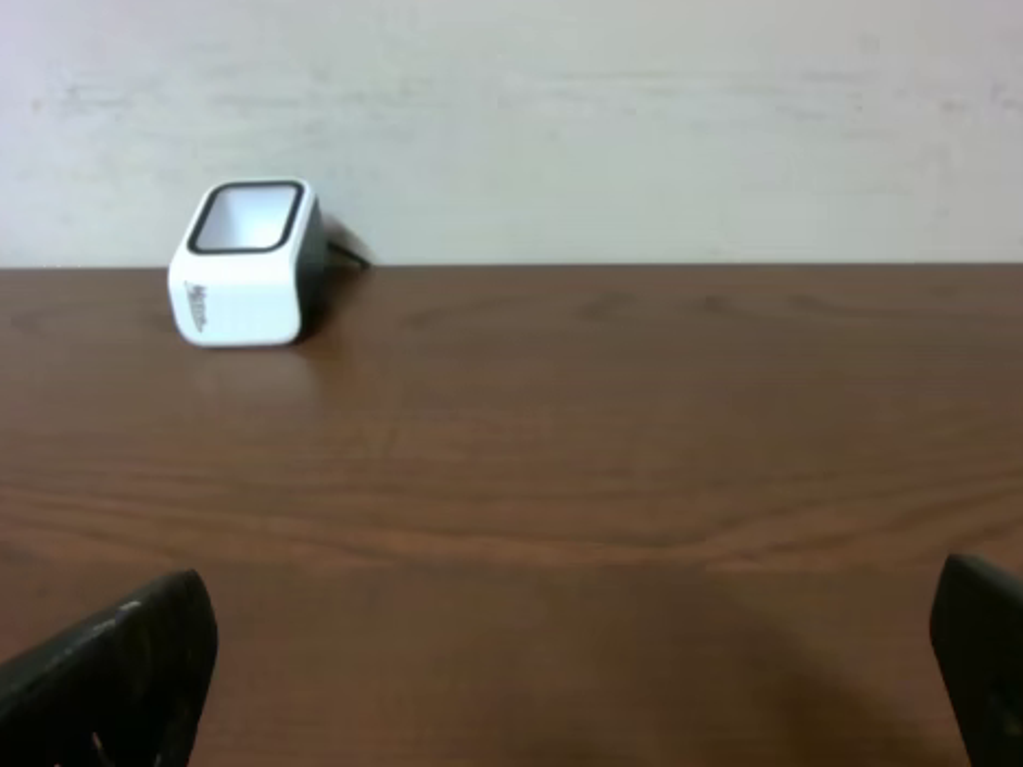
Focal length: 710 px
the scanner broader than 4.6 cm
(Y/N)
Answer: Y
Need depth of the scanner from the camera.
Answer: 46.6 cm, roughly.
